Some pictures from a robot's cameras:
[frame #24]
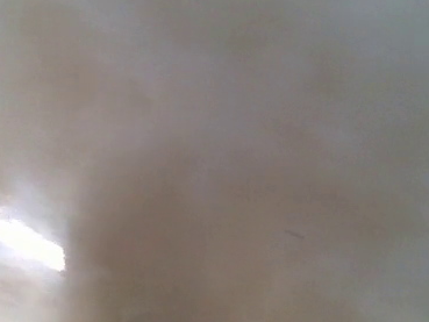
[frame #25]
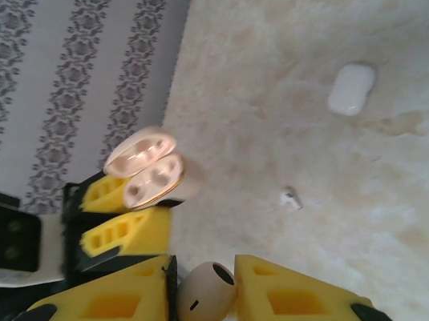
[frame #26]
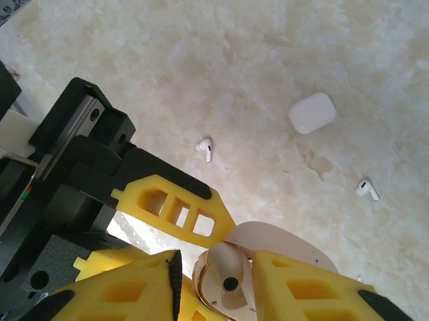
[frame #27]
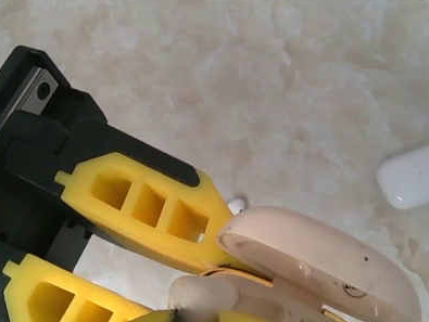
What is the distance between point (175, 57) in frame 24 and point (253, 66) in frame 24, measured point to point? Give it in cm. roughly 1.3 centimeters
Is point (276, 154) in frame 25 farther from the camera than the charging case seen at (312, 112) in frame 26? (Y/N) Y
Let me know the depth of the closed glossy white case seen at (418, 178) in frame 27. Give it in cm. roughly 35.2 centimeters
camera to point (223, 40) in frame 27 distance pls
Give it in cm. roughly 44.9 centimeters
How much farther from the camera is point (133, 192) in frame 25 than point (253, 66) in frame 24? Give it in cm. 12.1 centimeters
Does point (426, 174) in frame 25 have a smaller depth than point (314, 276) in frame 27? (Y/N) N
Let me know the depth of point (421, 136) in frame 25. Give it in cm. roughly 31.9 centimeters
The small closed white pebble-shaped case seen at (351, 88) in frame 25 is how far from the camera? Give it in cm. roughly 36.6 centimeters
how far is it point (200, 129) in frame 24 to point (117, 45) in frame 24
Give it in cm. roughly 2.0 centimeters
